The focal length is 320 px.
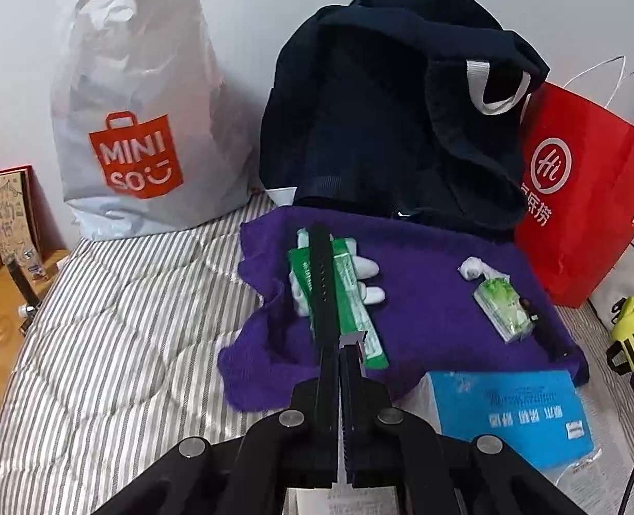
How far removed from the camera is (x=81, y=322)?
247 mm

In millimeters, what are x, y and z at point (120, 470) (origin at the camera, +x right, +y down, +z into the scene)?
(-148, 152, 158)

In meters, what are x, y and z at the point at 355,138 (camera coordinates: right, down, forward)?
(0.049, -0.160, 0.400)

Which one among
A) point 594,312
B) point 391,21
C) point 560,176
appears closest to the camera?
point 391,21

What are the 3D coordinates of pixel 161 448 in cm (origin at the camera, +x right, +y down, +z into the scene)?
(-11.7, 13.7, 18.2)

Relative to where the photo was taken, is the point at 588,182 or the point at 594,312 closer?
the point at 588,182

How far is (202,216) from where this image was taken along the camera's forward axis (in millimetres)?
367

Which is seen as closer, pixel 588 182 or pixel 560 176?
pixel 588 182

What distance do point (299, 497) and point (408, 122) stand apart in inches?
16.94

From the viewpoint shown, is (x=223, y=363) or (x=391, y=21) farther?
(x=391, y=21)

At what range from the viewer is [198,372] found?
9.33 inches

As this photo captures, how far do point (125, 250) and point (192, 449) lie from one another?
333 millimetres

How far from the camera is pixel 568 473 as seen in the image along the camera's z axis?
0.177 metres

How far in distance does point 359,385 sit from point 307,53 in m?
0.369

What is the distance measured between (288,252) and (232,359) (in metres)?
0.120

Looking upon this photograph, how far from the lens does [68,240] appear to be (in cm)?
53.3

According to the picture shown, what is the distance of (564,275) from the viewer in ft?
1.065

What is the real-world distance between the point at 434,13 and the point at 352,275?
0.369 m

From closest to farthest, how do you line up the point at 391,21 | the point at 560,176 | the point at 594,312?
the point at 391,21
the point at 560,176
the point at 594,312

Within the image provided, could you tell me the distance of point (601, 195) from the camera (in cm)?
25.8

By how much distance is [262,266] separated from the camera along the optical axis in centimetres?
28.3

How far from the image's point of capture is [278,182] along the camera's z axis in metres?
0.390

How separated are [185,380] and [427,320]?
0.236 meters
